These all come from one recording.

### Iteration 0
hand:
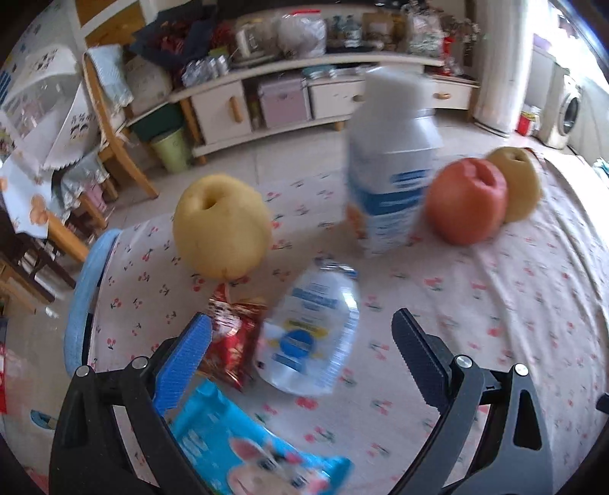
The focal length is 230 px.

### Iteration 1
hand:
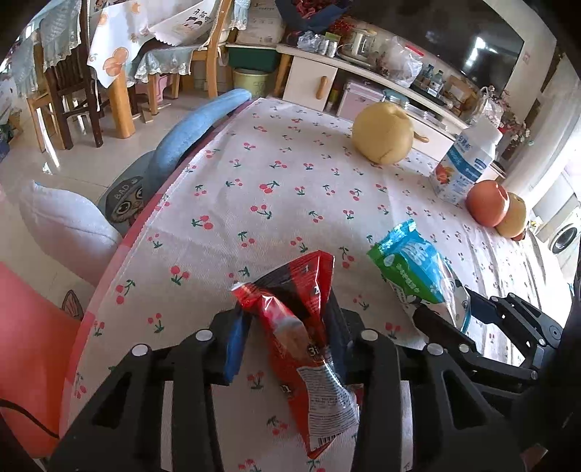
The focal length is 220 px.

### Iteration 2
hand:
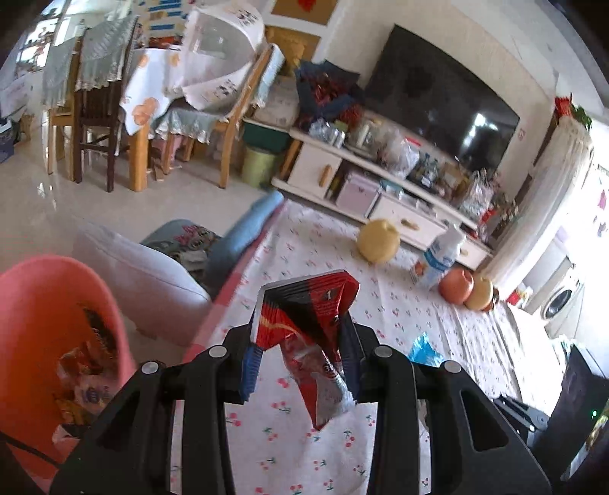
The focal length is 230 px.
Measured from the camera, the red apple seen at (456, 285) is 0.392 m away.
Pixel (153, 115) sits 0.814 m from the camera.
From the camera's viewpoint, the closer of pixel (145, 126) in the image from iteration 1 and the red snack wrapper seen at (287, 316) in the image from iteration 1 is the red snack wrapper seen at (287, 316) in the image from iteration 1.
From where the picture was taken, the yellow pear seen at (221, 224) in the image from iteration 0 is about 0.146 m away.
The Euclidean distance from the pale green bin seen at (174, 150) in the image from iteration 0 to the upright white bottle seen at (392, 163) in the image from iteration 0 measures 1.279 m.
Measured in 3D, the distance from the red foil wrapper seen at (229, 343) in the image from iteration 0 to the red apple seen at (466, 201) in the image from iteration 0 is 0.198 m.
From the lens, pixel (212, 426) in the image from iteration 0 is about 0.102 m away.
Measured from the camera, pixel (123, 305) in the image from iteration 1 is 0.108 m away.
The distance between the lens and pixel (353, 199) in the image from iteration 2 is 1.368 m.
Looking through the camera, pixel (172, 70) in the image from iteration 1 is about 0.809 m away.
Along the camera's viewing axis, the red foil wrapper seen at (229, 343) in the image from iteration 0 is 0.137 m out.
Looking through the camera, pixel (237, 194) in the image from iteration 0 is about 0.152 m away.
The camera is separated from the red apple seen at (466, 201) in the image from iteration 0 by 0.142 m.
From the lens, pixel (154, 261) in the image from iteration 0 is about 0.215 m away.
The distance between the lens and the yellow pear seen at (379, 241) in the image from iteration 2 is 0.388 m.
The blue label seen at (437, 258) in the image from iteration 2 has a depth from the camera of 0.379 m.
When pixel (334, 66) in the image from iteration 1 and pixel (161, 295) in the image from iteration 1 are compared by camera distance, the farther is pixel (334, 66) in the image from iteration 1.
